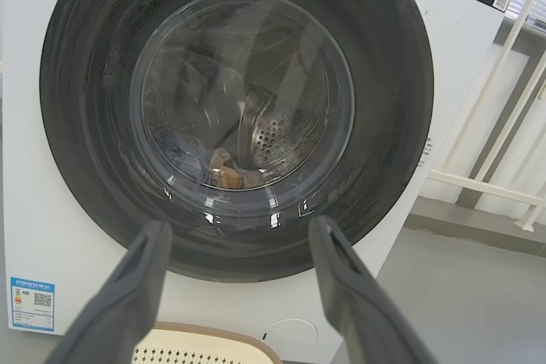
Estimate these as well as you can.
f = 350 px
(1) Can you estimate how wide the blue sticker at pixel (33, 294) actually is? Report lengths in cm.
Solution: 6.2 cm
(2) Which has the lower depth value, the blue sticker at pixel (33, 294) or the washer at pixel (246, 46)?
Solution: the washer
